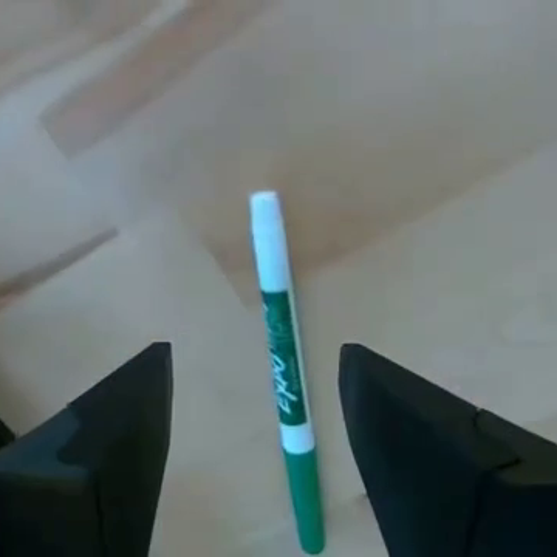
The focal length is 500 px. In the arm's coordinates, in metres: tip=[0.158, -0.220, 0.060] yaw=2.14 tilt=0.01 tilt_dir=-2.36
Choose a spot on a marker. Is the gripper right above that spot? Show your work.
Marker: pixel (265, 203)
Where the gripper would land: (250, 279)
Error right in the picture ≈ 0.005 m
Error up in the picture ≈ 0.026 m
Picture right, in the arm's axes = (cos(yaw), sin(yaw)) = (cos(2.14), sin(2.14)) = (-0.539, 0.842)
Picture up, in the arm's axes = (-sin(yaw), cos(yaw)) = (-0.842, -0.539)
Move = error right · picture right + error up · picture up = 0.005 · (-0.539, 0.842) + 0.026 · (-0.842, -0.539) = (-0.025, -0.010) m
Goal = tip + move = (0.158, -0.220) + (-0.025, -0.010) = (0.133, -0.230) m
Length of the move = √((-0.025)² + (-0.010)²) = 0.027 m
Lined up (within 0.02 m)? 0.027 ≥ 0.02, so no
